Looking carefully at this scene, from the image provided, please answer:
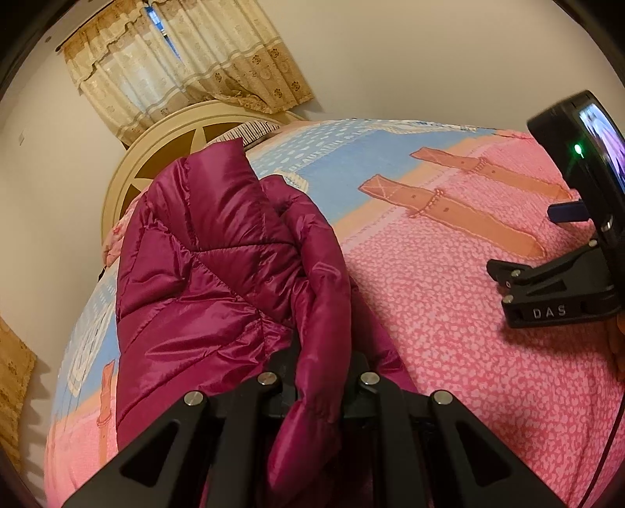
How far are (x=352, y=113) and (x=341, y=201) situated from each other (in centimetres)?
183.6

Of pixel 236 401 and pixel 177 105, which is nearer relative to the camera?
pixel 236 401

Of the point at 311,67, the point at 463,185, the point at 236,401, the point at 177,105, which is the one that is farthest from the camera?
the point at 311,67

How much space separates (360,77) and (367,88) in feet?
0.369

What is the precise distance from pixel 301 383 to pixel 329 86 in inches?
82.26

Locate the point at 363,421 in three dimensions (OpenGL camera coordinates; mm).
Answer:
(16, -49, -65)

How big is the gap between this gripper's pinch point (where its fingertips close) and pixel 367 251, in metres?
0.137

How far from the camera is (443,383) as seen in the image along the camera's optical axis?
123 mm

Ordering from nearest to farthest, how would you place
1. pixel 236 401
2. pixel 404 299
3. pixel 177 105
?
pixel 236 401
pixel 404 299
pixel 177 105

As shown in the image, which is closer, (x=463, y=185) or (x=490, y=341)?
(x=490, y=341)

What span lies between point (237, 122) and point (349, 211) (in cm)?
156.5

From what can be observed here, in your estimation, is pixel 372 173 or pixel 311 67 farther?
pixel 311 67

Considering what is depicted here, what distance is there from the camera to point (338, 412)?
70 mm

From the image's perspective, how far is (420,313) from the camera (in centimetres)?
16.8

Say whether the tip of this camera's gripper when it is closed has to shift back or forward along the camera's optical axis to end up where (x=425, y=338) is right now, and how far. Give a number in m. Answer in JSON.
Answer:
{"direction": "forward", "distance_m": 0.021}

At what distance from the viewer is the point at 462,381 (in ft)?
0.386

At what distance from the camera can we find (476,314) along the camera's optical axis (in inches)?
5.60

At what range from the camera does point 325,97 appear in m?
1.569

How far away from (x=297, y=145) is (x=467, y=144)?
0.590 m

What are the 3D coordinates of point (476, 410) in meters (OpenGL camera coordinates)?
(0.096, -0.083, -0.100)

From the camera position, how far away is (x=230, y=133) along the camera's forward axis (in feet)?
4.067

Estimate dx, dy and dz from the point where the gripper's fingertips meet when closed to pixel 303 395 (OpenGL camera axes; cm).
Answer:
(-0.3, -0.5, 6.1)

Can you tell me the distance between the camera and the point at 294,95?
4.705 ft

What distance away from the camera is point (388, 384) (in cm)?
7.4

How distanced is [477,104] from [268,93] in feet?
4.426

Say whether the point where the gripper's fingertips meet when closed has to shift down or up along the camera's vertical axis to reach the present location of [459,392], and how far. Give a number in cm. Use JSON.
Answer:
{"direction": "down", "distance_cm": 4.1}

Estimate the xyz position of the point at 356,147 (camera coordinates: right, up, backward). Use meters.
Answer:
(0.094, 0.273, -0.487)
